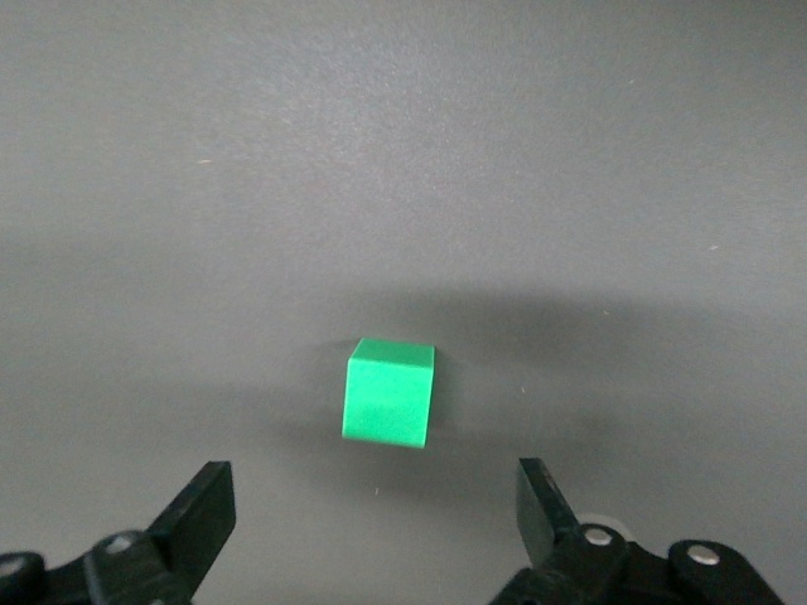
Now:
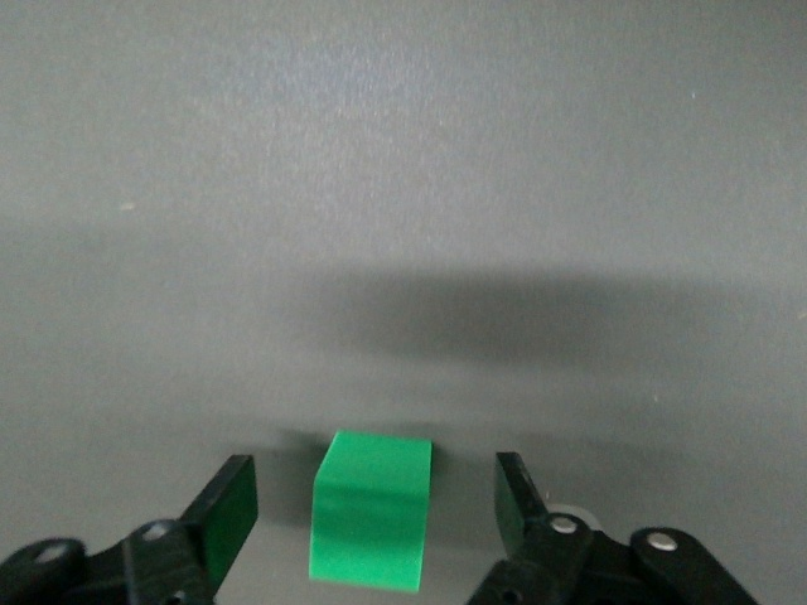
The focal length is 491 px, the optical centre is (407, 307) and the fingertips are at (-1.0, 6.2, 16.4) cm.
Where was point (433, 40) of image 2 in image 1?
[440, 38]
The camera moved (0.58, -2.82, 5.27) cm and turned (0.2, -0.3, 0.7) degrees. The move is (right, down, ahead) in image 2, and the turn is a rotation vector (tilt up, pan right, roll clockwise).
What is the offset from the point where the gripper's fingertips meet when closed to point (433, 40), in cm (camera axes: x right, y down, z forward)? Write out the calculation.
Match in image 1: (440, 38)
Lens distortion: small
With the camera's turn undone = (440, 38) rotated by (-0.2, 0.3, -0.7) degrees = (439, 40)
Disparity in x = 439 - 433 = 6 px, too small to triangulate
Depth: about 15.1 cm
Right of the camera = (x - centre x) * depth / focal length = (433 - 407) * 15.1 / 491 = 0.8 cm
Down from the camera = (y - centre y) * depth / focal length = (40 - 307) * 15.1 / 491 = -8.2 cm
From the fingertips = (right, down, depth) - fingertips = (0.8, -8.2, 15.1) - (-1.0, 6.2, 16.4) = (1.8, -14.4, -1.3) cm
Between the fingers? no
